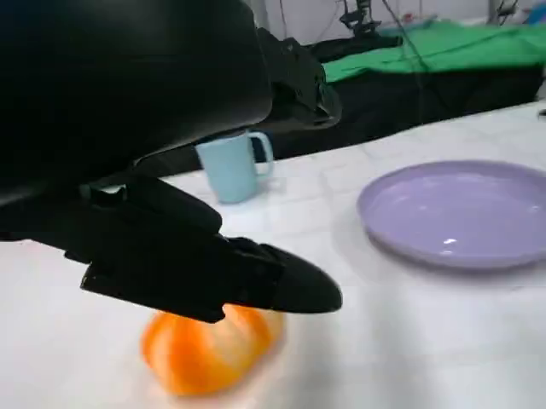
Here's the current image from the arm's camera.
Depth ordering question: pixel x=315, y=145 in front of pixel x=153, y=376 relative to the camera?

No

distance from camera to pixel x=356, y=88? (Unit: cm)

~78.3 centimetres

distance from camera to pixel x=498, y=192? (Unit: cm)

~36.8 centimetres

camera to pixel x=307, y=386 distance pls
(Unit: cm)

~21.5 centimetres

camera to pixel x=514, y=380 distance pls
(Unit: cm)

~19.3 centimetres

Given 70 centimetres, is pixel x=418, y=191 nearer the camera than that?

Yes

